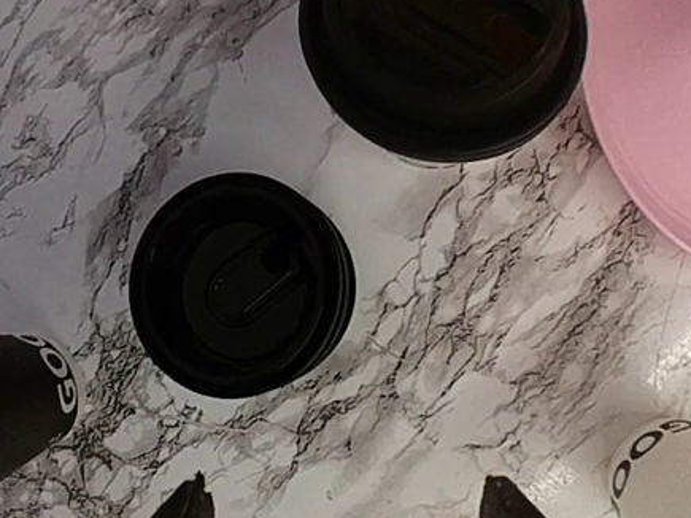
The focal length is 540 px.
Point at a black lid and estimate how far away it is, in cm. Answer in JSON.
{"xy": [243, 274], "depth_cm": 22.2}
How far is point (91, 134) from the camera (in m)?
0.284
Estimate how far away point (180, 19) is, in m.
0.280
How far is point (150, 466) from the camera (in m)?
0.272
